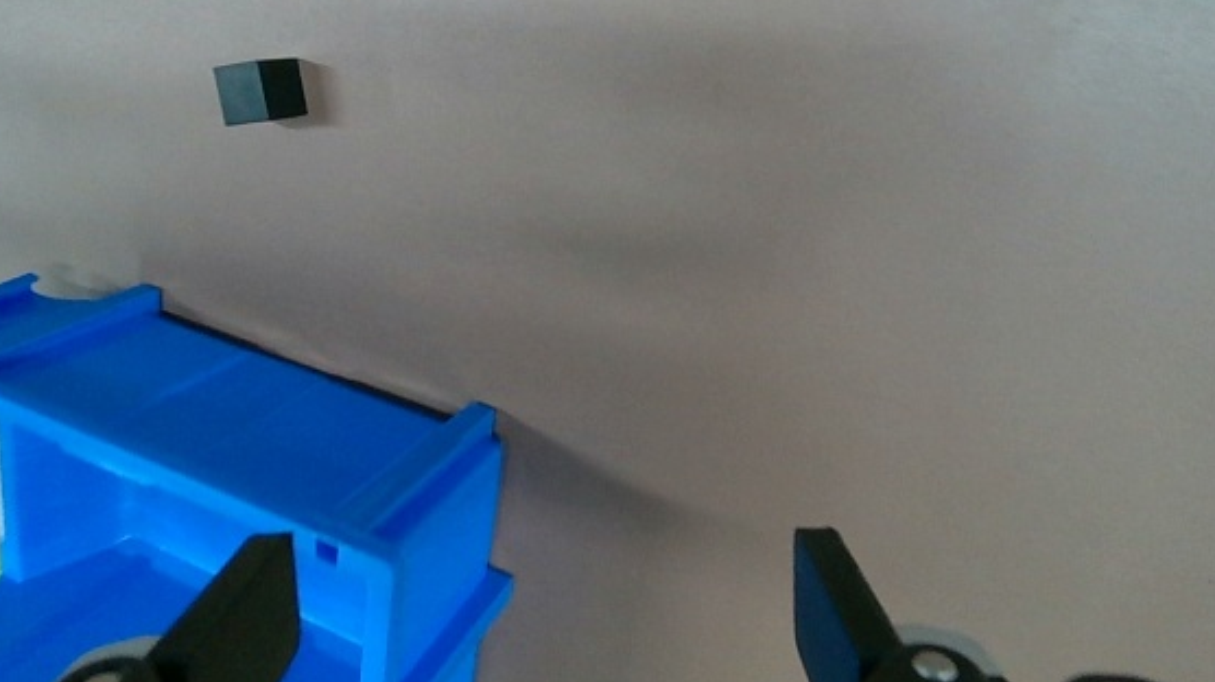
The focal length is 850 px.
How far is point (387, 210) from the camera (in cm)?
51.6
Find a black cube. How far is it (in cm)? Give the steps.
Location: (261, 90)
Edge pixels: (219, 98), (305, 85)
Span in the image = √((305 - 219)² + (98 - 85)²) = 87 px
Actual span ≈ 5.0 cm
Depth = focal length × actual span / span in the image = 850 × 5.0 / 87 = 48.9 cm
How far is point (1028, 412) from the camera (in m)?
0.403
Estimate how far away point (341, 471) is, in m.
0.448
